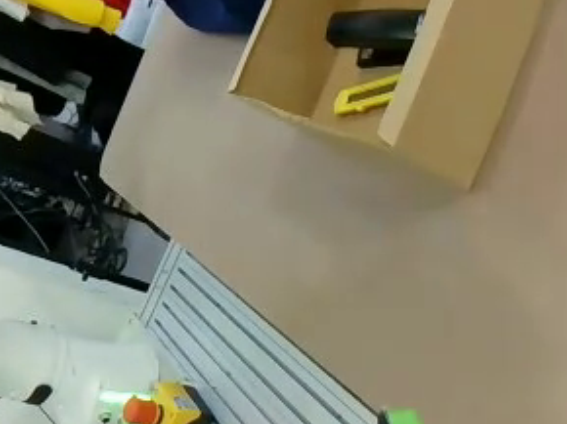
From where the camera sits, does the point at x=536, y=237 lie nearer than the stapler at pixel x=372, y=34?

Yep.

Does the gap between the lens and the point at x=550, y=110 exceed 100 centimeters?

Nope.

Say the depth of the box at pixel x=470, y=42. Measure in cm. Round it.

46 centimeters.

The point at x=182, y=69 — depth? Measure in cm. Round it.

96 centimeters.

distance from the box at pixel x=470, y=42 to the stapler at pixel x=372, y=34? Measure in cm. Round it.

13 centimeters.

